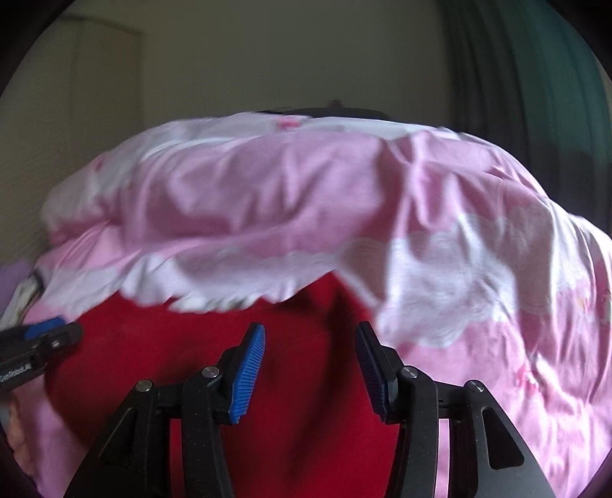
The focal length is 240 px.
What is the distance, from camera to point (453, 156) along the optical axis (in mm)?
281

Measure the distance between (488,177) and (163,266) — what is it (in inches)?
17.41

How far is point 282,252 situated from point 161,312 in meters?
0.154

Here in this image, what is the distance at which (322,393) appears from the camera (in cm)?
13.3

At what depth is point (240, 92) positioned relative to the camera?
1595mm

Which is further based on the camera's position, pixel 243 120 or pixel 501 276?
pixel 243 120

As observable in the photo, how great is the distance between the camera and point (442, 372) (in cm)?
16.4

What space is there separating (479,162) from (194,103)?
226.6 centimetres

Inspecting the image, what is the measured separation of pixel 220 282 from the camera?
268 mm

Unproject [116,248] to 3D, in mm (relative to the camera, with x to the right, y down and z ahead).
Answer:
(-414, -30, 383)

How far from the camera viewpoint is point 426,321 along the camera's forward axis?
0.204m

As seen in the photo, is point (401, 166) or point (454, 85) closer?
point (401, 166)

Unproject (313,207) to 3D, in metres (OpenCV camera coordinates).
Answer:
(0.005, -0.060, 0.255)

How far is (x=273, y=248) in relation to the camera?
261mm

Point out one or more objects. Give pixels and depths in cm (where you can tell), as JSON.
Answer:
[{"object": "red garment", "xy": [184, 345], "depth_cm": 17.5}, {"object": "beige wall", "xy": [268, 58]}]

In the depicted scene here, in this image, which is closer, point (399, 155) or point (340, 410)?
point (340, 410)

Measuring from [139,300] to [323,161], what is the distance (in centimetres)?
31.9

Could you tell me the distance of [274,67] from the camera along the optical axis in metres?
1.493
